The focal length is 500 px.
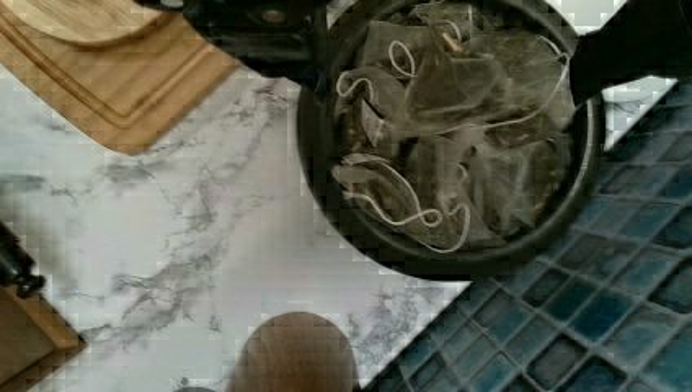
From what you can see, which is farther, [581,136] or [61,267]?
[61,267]

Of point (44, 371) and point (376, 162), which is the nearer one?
point (376, 162)

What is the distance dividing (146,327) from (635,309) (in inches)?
12.95

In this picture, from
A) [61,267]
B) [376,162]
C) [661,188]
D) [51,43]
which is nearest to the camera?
[376,162]

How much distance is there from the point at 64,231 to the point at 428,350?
0.287 meters

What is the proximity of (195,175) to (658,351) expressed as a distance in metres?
0.312

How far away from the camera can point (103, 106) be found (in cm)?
35.8

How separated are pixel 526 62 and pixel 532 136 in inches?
1.44

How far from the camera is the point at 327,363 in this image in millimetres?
320

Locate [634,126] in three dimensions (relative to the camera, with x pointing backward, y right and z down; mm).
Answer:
(-425, 236, -54)

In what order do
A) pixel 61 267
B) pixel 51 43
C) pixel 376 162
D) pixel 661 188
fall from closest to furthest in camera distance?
1. pixel 376 162
2. pixel 661 188
3. pixel 51 43
4. pixel 61 267

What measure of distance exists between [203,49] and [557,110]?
0.800 ft

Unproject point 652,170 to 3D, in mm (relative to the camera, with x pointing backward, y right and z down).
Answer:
(-349, 206, -14)

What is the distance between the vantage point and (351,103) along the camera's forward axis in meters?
0.245

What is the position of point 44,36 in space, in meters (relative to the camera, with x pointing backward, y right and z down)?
(-0.354, -0.217, -0.108)

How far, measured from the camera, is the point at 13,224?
376mm

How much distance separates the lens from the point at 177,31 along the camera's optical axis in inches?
14.11

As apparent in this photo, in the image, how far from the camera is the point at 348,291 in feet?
1.282

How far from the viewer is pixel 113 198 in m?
0.379

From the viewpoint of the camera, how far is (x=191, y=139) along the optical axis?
0.381 m

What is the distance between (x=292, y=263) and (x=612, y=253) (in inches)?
8.67

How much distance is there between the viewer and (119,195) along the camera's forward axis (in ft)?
1.244

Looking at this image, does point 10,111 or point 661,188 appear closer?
point 661,188
